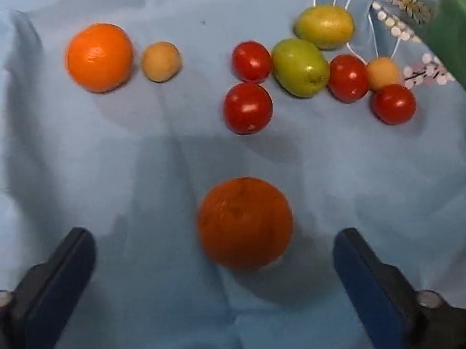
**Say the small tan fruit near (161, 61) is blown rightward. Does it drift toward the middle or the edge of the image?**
The middle.

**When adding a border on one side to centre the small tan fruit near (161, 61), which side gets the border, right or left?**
Left.

